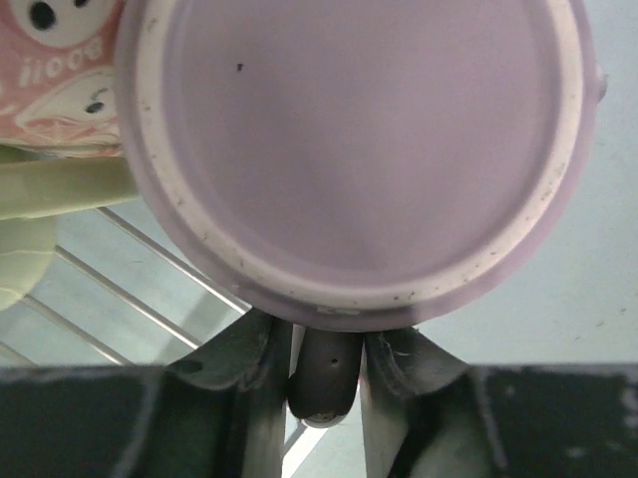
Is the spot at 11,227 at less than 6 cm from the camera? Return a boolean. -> false
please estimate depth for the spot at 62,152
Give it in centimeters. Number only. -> 12.4
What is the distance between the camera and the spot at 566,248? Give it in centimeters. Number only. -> 22.8
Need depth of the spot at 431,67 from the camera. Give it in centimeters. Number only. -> 8.8
